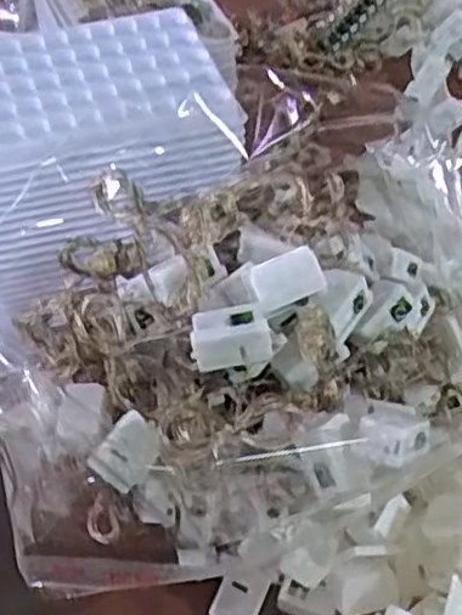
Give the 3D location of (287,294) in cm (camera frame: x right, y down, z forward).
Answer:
(2.0, -0.4, 28.3)

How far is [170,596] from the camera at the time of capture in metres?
0.340

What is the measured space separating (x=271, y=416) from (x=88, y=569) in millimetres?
89

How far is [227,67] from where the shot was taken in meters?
0.487

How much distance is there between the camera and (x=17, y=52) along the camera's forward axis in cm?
39.5

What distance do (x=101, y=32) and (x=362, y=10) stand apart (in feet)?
0.914

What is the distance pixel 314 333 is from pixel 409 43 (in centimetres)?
45.4

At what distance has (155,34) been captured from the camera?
40.3 cm

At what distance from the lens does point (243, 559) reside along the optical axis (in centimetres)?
33.1

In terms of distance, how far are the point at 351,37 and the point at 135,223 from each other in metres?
0.367

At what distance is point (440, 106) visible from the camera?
1.949 ft

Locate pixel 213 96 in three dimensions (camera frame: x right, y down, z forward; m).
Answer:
(-0.008, -0.093, 0.364)

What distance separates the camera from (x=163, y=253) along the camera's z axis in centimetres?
31.8

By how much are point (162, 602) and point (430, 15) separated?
524mm

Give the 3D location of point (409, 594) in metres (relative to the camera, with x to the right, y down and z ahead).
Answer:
(0.075, 0.121, 0.323)

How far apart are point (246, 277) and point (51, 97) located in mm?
147

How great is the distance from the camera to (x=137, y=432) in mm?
289

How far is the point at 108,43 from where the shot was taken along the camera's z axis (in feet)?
1.317
